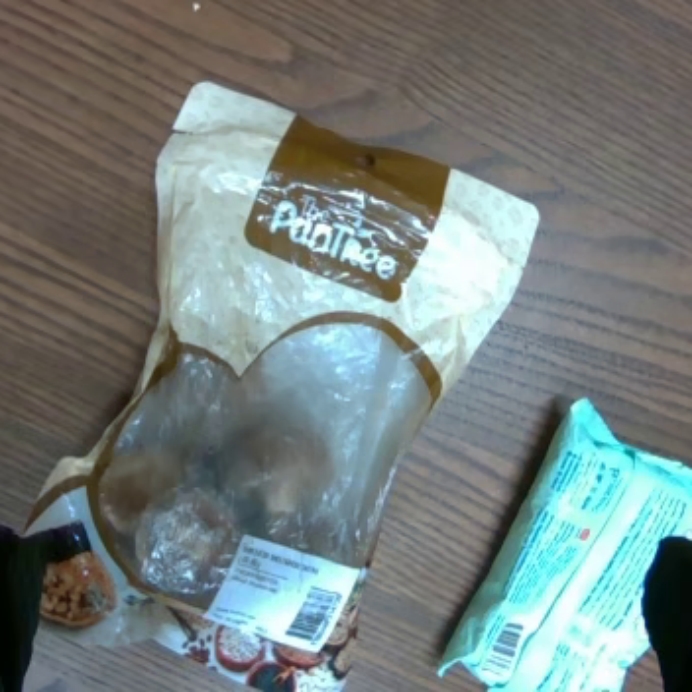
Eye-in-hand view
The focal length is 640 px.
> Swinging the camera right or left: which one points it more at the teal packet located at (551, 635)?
right
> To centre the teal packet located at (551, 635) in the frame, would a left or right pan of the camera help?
right
